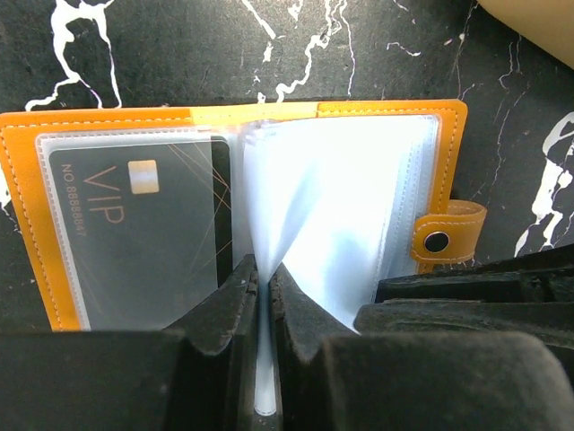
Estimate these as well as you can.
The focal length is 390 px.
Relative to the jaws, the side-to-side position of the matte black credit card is 0.040 m left.
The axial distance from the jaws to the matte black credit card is 0.007 m.
